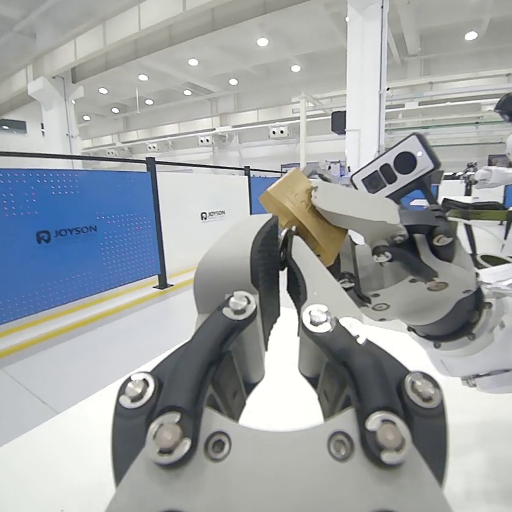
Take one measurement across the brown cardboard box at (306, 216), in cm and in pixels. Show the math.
Physical size ≈ 5.3 cm
Endpoints: (276, 181), (338, 253)
Apparent size = √((338 - 276)² + (253 - 181)²) = 95 px
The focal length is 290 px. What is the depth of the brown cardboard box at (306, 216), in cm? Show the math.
Distance = focal length · physical size / apparent size = 290 · 5.3 / 95 = 16.2 cm
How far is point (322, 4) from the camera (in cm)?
414.2
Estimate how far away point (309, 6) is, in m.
4.172
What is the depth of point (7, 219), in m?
1.548
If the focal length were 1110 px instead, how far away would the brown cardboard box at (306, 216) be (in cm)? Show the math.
Distance = focal length · physical size / apparent size = 1110 · 5.3 / 95 = 61.9 cm
